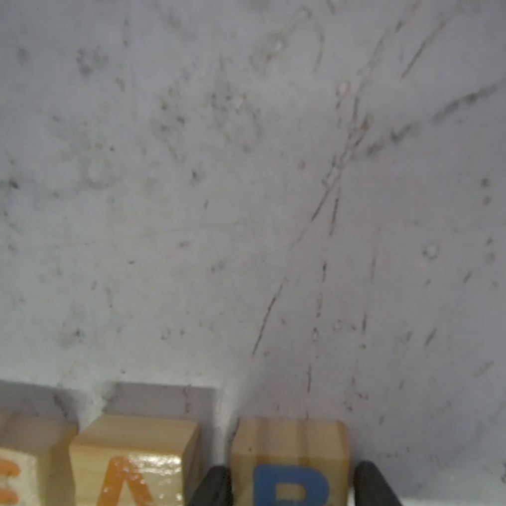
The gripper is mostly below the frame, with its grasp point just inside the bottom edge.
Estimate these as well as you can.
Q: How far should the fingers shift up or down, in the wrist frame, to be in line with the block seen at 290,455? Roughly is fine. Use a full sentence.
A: For the arm to point straight at the block seen at 290,455, its up/down shift in the gripper's own frame is 16mm up.
